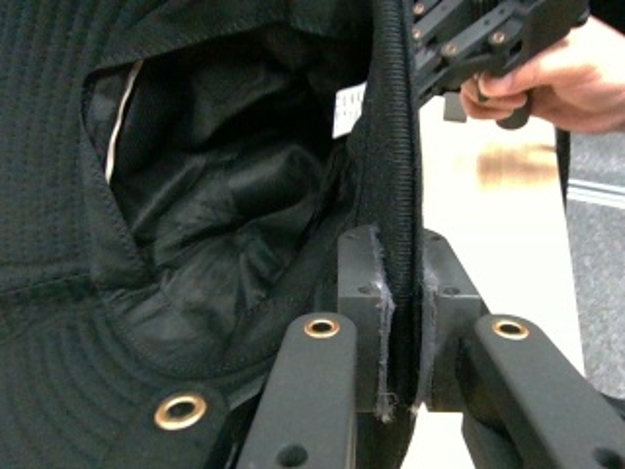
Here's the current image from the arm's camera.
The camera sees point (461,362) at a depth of 0.071 m.
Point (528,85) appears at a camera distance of 0.225 m.
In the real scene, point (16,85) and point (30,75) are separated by 0.008 m, point to point.
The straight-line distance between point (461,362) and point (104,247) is 0.215 m.
